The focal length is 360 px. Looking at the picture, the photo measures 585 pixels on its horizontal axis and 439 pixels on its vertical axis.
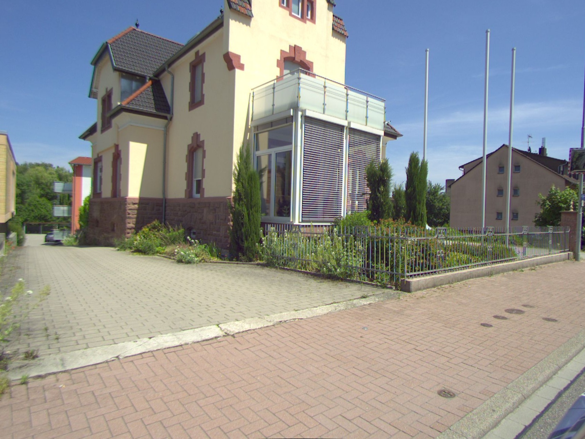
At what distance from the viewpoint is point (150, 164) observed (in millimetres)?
17232

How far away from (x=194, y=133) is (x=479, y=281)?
11975mm

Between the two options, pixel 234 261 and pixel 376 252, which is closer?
pixel 376 252

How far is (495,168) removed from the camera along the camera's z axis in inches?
1762

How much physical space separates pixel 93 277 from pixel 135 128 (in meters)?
10.5

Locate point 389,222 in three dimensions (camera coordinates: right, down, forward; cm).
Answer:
(244, 8, 911)

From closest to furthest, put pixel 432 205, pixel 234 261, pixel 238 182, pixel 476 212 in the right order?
pixel 234 261, pixel 238 182, pixel 476 212, pixel 432 205

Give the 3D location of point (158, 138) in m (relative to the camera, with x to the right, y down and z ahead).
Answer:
(-6.36, -3.71, 17.39)

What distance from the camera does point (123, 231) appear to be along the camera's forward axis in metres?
16.8

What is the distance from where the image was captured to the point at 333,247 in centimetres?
811

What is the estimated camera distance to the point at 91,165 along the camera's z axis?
22.9 m

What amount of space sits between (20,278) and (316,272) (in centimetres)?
646

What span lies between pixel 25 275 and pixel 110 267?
194 cm

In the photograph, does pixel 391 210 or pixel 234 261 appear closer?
pixel 391 210

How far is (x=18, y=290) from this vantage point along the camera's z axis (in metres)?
6.51

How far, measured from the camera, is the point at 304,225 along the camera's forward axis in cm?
1127

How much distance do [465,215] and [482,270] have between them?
43416 mm

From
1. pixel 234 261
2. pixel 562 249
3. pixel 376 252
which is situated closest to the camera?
pixel 376 252

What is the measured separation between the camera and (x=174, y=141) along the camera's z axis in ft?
55.7

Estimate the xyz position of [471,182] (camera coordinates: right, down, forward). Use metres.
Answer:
(23.47, -4.68, 47.08)

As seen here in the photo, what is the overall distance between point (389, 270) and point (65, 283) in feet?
21.7

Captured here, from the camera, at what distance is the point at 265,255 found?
11.2 metres

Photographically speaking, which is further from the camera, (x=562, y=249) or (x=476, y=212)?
(x=476, y=212)
